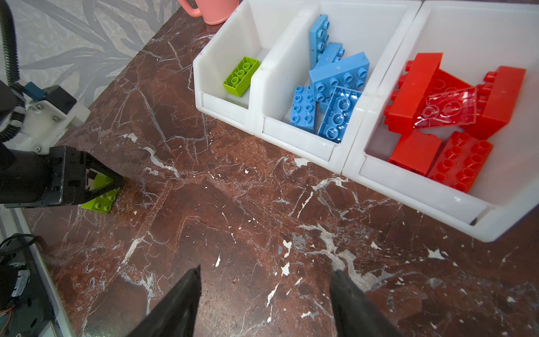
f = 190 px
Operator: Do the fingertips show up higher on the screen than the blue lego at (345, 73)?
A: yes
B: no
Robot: B
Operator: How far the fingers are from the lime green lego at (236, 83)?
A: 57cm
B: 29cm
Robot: B
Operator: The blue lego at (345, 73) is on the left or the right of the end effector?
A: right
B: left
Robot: A
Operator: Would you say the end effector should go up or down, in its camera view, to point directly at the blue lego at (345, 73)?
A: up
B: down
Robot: A
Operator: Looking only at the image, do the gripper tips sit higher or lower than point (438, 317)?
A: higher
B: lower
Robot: A
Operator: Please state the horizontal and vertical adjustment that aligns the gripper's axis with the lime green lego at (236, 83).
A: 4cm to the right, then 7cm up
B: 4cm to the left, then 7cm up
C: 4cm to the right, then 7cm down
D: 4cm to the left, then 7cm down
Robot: B
